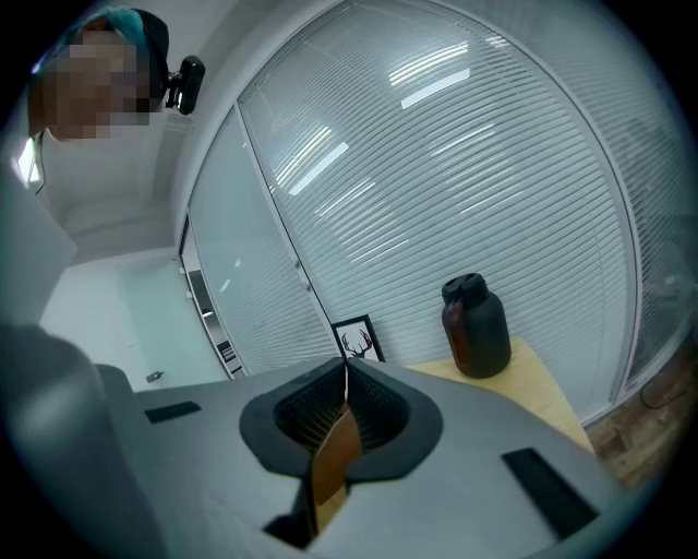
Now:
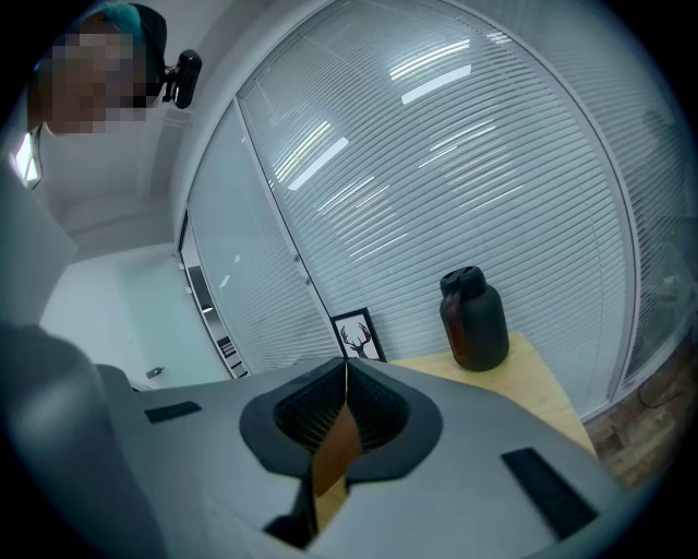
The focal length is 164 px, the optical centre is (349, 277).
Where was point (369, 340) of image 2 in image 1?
[370, 346]
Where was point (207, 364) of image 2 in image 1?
[207, 368]
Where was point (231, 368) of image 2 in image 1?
[231, 373]
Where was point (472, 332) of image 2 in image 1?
[474, 339]
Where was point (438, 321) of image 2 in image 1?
[440, 328]
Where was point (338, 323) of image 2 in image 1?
[339, 330]
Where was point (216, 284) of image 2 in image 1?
[216, 288]
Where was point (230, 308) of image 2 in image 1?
[231, 313]
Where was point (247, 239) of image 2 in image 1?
[247, 244]
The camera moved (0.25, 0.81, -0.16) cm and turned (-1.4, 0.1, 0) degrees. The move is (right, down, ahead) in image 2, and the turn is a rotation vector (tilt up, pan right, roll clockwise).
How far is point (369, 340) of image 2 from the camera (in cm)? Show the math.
Match in image 1: (370, 346)
Lens distortion: small
Without the rotation = (370, 346) rotated by (1.4, -0.1, 0) degrees = (370, 341)
Disparity in x = 370 - 369 = 1 px, too small to triangulate
Estimated depth ~ 50.3 cm
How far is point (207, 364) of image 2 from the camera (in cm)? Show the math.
Match in image 1: (207, 368)
Lens distortion: too large to triangulate
Estimated depth ~ 151.4 cm
